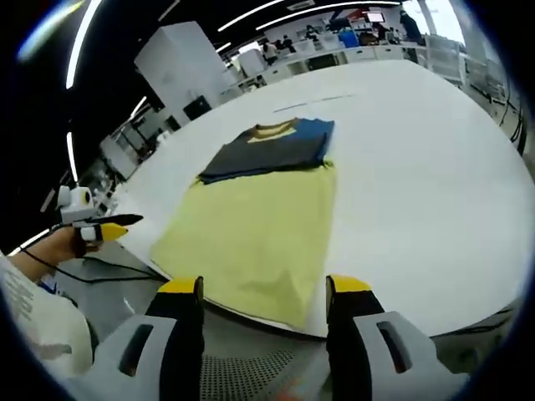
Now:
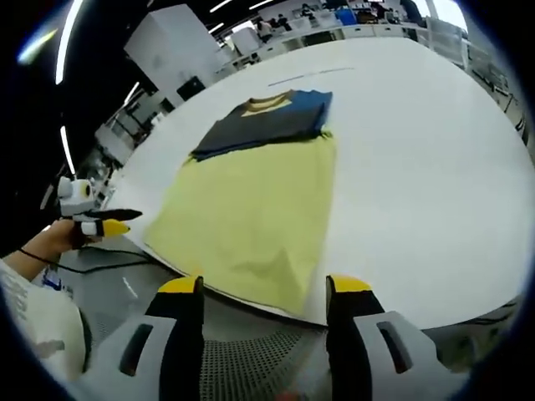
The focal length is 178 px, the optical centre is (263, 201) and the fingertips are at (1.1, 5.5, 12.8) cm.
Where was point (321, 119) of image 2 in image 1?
[323, 149]
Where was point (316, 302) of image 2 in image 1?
[316, 316]
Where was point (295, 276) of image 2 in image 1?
[297, 294]
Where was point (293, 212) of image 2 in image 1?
[296, 237]
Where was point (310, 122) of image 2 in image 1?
[313, 151]
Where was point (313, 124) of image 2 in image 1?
[315, 153]
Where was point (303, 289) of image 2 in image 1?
[305, 306]
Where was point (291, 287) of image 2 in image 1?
[293, 304]
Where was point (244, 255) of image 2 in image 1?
[248, 274]
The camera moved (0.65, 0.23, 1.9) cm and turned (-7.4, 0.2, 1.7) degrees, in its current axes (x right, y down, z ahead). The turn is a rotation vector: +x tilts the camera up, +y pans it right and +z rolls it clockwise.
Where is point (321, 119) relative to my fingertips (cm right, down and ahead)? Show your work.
Match in image 1: (323, 149)
Lens distortion: too large to triangulate
Estimated depth: about 25.4 cm
Right of the camera: about 9.3 cm
Down from the camera: about -13.1 cm
Offset = (right, down, depth) - fingertips = (9.3, -13.1, 25.4) - (1.1, 5.5, 12.8) = (8.2, -18.6, 12.6) cm
Between the fingers? no
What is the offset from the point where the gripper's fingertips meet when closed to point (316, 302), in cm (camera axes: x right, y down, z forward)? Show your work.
Match in image 1: (316, 316)
Lens distortion: too large to triangulate
Estimated depth: about 13.5 cm
Right of the camera: about 4.7 cm
Down from the camera: about 9.0 cm
Offset = (right, down, depth) - fingertips = (4.7, 9.0, 13.5) - (1.1, 5.5, 12.8) = (3.6, 3.5, 0.7) cm
Between the fingers? no
